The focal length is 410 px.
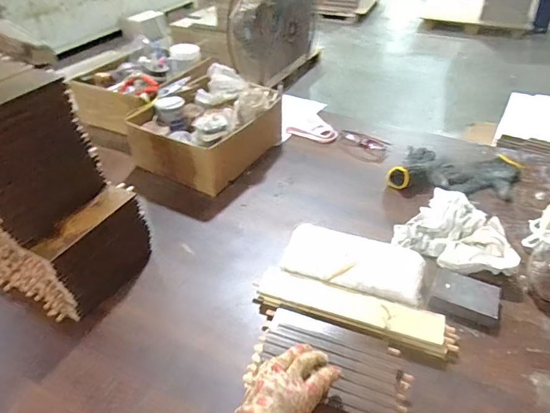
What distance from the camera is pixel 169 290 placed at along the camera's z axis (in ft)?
2.29

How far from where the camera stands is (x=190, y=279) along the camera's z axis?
0.72 metres

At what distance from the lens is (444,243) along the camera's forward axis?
73.4 cm

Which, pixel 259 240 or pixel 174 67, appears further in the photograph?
pixel 174 67

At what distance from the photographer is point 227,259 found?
74.8 centimetres

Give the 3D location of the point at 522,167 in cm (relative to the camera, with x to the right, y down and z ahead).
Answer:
(56.5, -8.8, 93.1)

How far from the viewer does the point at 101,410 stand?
54.4 centimetres

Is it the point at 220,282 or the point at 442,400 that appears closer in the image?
the point at 442,400

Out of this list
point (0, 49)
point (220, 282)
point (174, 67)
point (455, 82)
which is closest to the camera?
point (220, 282)

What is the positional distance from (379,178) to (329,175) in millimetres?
114

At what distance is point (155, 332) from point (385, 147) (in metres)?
0.68

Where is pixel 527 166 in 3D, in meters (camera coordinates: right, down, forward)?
(0.587, -0.094, 0.948)

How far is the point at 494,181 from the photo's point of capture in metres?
0.89

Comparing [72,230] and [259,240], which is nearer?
[72,230]

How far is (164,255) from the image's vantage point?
30.03 inches

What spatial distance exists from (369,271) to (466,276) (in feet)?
0.61

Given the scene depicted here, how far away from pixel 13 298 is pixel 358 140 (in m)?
0.81

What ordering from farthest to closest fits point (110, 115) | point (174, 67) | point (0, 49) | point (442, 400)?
point (0, 49), point (174, 67), point (110, 115), point (442, 400)

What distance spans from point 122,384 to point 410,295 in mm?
442

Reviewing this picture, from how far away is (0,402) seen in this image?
566 millimetres

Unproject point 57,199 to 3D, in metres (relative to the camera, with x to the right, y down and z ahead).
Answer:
(-0.327, -0.011, 0.614)

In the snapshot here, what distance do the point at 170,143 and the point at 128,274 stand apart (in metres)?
0.30

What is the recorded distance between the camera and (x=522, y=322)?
2.109 feet
